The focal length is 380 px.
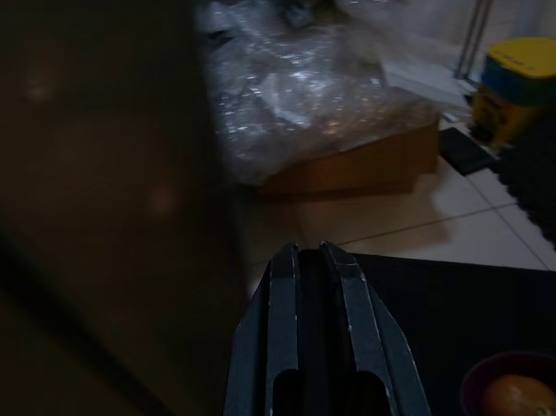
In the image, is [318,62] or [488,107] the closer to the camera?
[318,62]

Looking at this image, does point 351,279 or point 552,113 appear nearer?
point 351,279

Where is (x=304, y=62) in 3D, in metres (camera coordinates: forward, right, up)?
(0.765, 0.056, 0.303)

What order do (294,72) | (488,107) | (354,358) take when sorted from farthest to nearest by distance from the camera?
(488,107), (294,72), (354,358)

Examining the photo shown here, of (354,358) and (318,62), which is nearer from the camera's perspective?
(354,358)

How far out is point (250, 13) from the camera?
780 mm

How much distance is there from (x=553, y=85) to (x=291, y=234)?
2.433ft

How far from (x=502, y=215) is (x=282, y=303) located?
1093mm

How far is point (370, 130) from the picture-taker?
0.84 metres

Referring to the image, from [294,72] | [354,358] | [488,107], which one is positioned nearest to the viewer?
[354,358]

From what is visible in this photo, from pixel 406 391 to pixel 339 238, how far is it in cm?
89.4

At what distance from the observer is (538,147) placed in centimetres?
96.7

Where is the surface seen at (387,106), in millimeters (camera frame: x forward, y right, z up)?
(802, 240, 222)

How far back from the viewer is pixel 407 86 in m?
0.77

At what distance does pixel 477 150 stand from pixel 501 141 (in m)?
0.07

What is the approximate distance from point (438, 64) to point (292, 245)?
3.049 feet

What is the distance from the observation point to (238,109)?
738 millimetres

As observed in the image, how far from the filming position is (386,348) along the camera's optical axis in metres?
0.07

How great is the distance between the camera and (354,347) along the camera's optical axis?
0.233 feet

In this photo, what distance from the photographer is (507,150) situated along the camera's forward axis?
1070mm

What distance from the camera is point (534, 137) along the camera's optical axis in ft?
3.20

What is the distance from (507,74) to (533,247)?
0.45m

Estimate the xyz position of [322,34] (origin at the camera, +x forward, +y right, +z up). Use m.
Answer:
(0.781, 0.094, 0.369)
